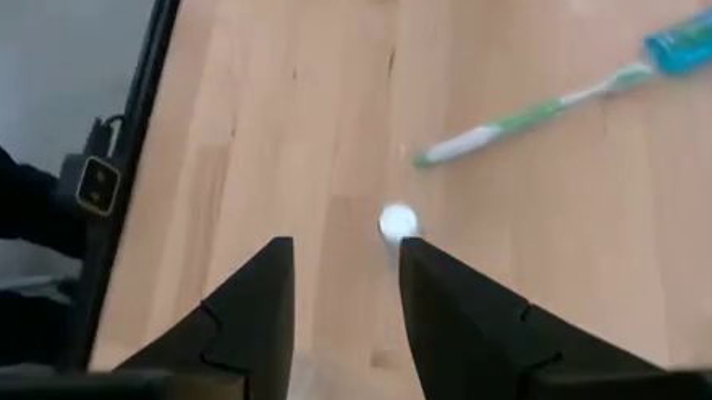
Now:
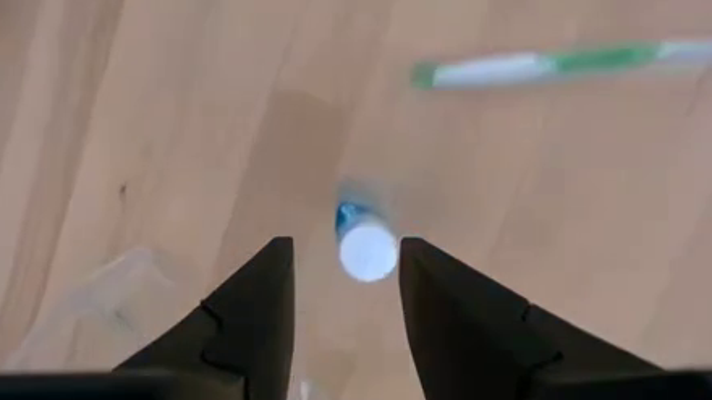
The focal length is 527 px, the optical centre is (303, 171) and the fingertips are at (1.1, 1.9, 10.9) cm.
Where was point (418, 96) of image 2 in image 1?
[420, 174]
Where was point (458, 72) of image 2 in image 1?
[443, 147]
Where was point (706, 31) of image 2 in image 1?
[585, 83]
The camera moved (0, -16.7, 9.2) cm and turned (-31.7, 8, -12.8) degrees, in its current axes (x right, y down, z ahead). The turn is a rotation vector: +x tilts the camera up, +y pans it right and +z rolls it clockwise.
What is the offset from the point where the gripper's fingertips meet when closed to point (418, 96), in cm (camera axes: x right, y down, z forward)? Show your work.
Same point in image 1: (420, 174)
Lens distortion: small
Corrected for the turn = (420, 174) rotated by (31.7, -8, 12.8) degrees = (387, -121)
Shift in y = -121 - 96 = -217 px
Pixels from centre = -121 - 171 = -292 px
Depth = (focal length × move down - pixels from centre × move ahead) / shift = (527 × (-16.7) - (-292) × 9.2) / (-217) = (-8800.9 - (-2686.4)) / (-217) = -6114.5 / (-217) = 28.2 cm
Right of the camera = (x - centre x) × depth / focal length = (418 - 303) × 28.2 / 527 = 6.2 cm
Down from the camera = (y - centre y) × depth / focal length = (96 - 171) × 28.2 / 527 = -4.0 cm
From the fingertips = (right, down, depth) - fingertips = (6.2, -4.0, 28.2) - (1.1, 1.9, 10.9) = (5.1, -5.9, 17.3) cm
Between the fingers? no
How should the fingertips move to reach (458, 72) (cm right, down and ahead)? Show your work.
Same point in image 1: (443, 147)
Lens distortion: small
Corrected for the turn = (443, 147) rotated by (31.7, -8, 12.8) degrees = (422, -148)
Shift in y = -148 - 72 = -220 px
Pixels from centre = -148 - 171 = -319 px
Depth = (focal length × move down - pixels from centre × move ahead) / shift = (527 × (-16.7) - (-319) × 9.2) / (-220) = (-8800.9 - (-2934.8)) / (-220) = -5866.1 / (-220) = 26.7 cm
Right of the camera = (x - centre x) × depth / focal length = (458 - 303) × 26.7 / 527 = 7.9 cm
Down from the camera = (y - centre y) × depth / focal length = (72 - 171) × 26.7 / 527 = -5.0 cm
From the fingertips = (right, down, depth) - fingertips = (7.9, -5.0, 26.7) - (1.1, 1.9, 10.9) = (6.8, -6.9, 15.8) cm
Between the fingers? no
